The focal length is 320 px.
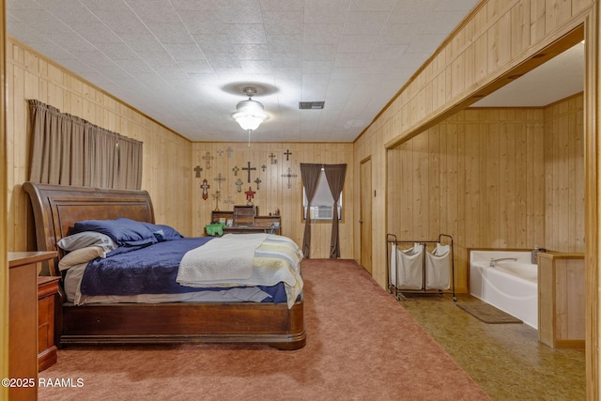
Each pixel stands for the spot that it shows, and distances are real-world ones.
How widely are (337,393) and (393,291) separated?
271 cm

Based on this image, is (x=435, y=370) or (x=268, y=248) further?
(x=268, y=248)

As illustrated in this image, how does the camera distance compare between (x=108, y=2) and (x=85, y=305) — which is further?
(x=85, y=305)

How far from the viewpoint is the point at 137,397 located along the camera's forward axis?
2127 millimetres

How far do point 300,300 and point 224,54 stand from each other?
7.77 feet

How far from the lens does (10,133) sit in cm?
269

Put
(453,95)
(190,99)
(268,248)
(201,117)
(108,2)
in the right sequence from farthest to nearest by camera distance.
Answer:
(201,117)
(190,99)
(268,248)
(453,95)
(108,2)

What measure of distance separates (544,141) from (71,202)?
6.11 meters

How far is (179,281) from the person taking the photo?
278 cm

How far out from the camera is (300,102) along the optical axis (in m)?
4.38

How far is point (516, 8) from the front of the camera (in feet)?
6.07

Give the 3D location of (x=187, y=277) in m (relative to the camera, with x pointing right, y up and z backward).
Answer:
(-0.98, -0.67, -2.77)

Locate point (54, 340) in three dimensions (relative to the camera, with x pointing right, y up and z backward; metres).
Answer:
(-2.16, -1.23, -2.80)

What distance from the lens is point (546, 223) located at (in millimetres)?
4613

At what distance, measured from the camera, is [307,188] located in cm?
703

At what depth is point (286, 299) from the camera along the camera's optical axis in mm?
2811

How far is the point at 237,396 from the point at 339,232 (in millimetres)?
5186

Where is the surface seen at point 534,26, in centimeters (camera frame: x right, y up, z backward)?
(125, 93, -170)

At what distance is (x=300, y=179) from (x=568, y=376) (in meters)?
5.42

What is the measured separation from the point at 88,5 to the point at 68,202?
1.87 meters

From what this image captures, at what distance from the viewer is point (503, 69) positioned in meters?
1.95

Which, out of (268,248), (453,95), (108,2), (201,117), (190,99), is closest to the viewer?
(108,2)

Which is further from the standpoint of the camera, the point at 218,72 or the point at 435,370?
the point at 218,72
